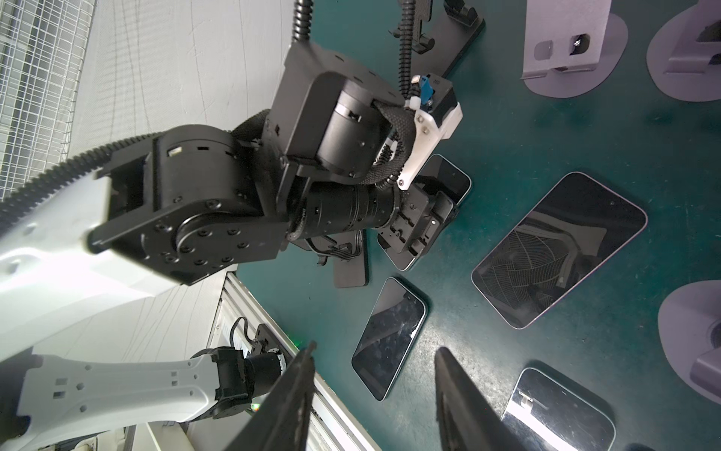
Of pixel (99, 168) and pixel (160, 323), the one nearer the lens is pixel (99, 168).
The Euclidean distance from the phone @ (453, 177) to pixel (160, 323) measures 74.0 cm.
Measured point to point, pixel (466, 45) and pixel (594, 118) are 18.1 cm apart.
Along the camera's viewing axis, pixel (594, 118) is 24.7 cm out.
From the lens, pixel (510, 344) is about 26.2 cm away.
